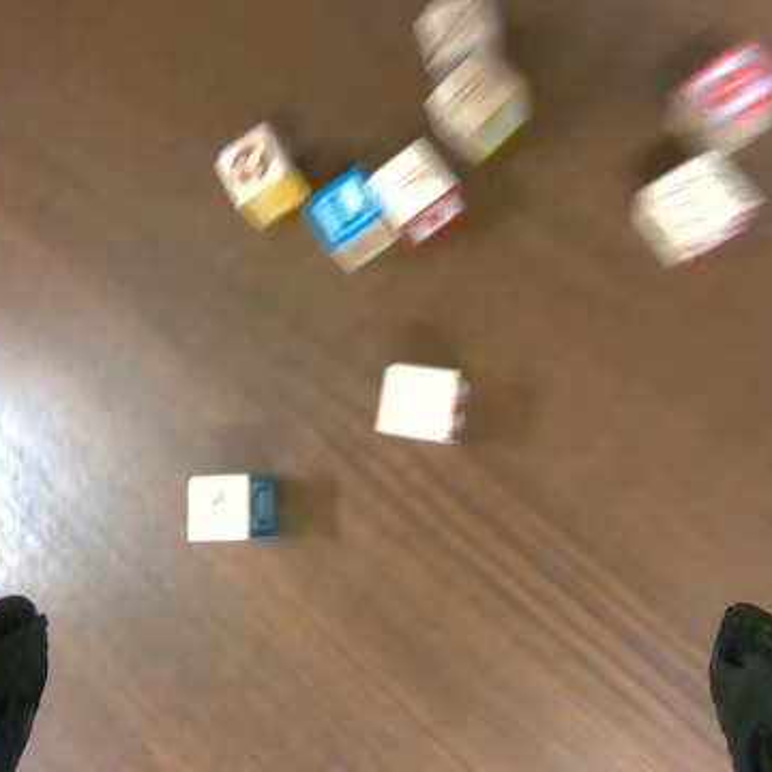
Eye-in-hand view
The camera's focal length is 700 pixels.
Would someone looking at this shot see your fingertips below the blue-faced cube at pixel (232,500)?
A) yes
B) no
A
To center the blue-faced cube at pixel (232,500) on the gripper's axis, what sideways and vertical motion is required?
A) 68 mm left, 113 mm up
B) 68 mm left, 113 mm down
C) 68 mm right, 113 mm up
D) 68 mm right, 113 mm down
B
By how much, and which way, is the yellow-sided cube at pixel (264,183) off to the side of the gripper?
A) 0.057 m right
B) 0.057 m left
B
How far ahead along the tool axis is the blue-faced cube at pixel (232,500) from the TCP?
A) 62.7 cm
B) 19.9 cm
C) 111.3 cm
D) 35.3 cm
B
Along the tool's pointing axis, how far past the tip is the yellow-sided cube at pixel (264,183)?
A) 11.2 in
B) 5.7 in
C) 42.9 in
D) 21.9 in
A
